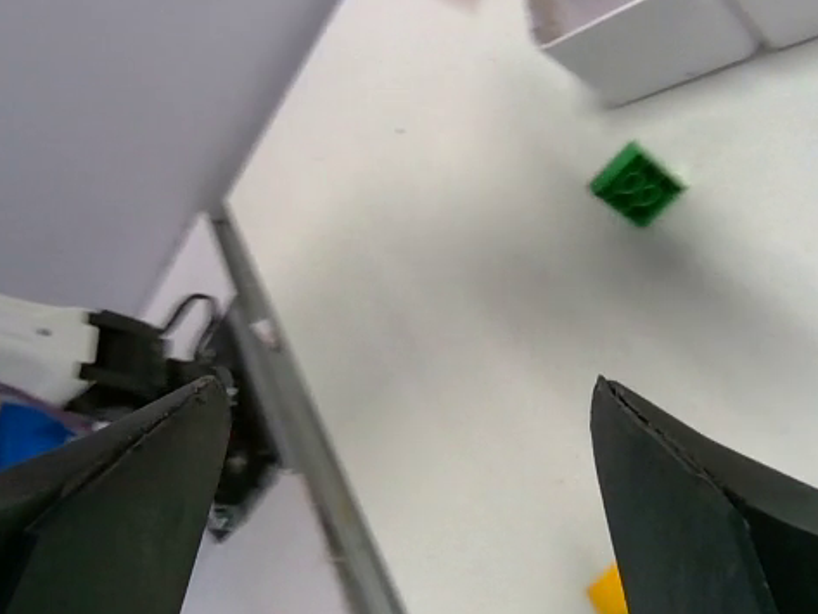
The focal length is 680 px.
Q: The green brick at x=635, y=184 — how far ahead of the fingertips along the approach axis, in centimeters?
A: About 18.9 cm.
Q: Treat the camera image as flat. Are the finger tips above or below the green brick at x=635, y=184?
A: Below.
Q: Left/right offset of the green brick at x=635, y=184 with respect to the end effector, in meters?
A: 0.105 m to the right.
